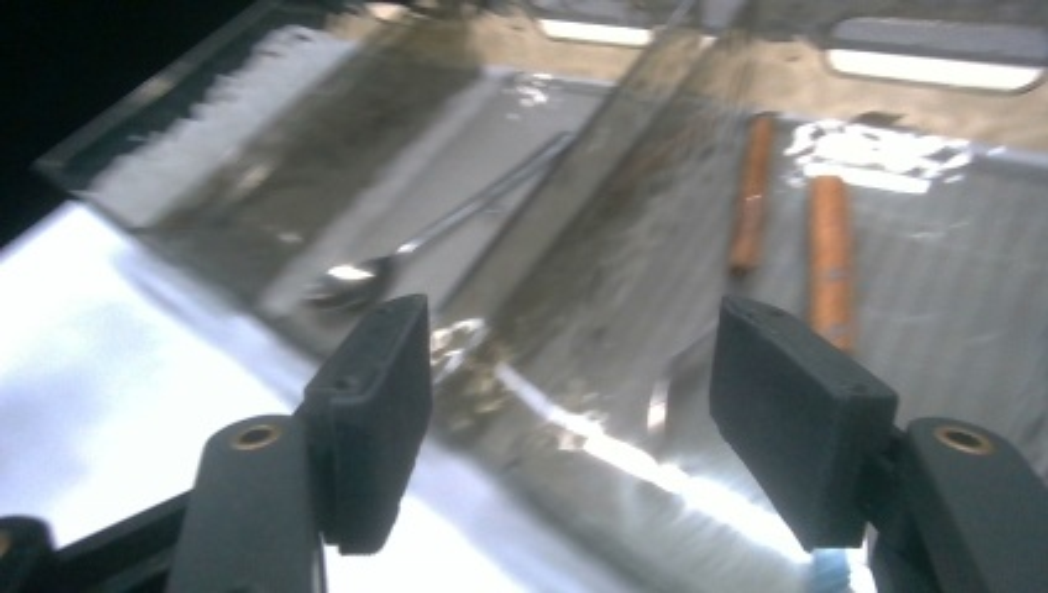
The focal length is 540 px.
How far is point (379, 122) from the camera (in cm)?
41.1
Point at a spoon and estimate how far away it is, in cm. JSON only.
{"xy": [352, 285], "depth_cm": 30.7}
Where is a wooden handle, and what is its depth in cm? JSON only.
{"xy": [831, 277], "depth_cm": 23.1}
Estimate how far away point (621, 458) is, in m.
0.215
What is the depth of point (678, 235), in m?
0.273
